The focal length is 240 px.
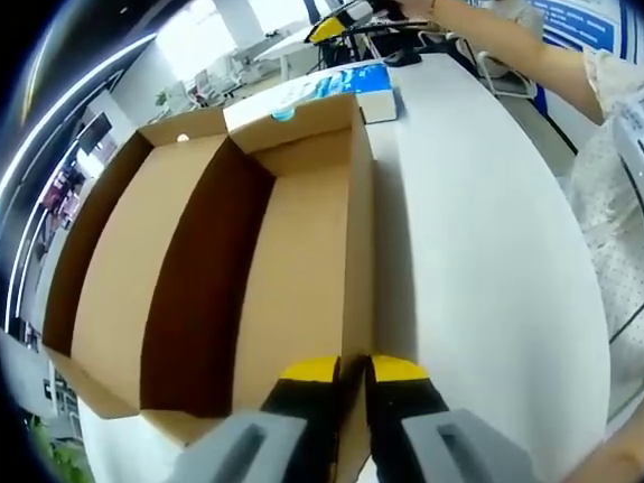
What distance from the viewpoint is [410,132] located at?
0.885ft

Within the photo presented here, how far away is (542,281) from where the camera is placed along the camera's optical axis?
12.8cm

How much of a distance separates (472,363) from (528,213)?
0.152 metres

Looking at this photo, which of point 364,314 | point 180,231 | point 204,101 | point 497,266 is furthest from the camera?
point 204,101

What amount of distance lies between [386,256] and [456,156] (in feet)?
0.492

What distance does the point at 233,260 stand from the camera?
0.747 feet

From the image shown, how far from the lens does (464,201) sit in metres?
0.194

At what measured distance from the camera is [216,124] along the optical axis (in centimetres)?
22.6

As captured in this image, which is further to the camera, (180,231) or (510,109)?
(510,109)

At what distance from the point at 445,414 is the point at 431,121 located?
33.1cm

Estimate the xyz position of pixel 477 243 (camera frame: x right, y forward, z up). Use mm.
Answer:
(132, 169, -1)

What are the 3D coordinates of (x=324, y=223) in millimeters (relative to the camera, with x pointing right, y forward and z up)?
(2, 220, 17)

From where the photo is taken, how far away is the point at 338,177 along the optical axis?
251mm

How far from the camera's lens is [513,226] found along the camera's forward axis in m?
0.161

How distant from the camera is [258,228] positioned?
0.849 feet

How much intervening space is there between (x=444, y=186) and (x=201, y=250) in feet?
0.786

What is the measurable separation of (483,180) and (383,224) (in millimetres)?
120

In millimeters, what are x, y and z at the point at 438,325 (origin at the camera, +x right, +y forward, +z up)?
(85, 151, -62)

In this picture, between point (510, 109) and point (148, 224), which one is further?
point (510, 109)

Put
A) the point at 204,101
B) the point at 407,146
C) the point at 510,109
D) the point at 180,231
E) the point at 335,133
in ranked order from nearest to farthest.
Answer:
the point at 180,231 < the point at 335,133 < the point at 407,146 < the point at 510,109 < the point at 204,101

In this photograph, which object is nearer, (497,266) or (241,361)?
(497,266)

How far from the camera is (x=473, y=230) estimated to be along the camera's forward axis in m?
0.176

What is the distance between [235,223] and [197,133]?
0.412 ft
